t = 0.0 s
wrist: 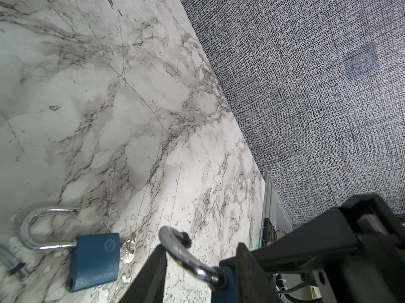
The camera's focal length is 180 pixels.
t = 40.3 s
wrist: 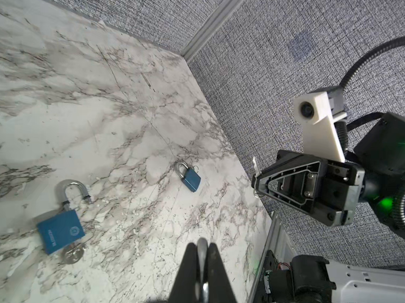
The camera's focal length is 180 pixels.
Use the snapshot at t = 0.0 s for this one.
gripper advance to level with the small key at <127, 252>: 6.0 cm
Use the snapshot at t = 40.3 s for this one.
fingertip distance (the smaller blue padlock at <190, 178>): 31.4 cm
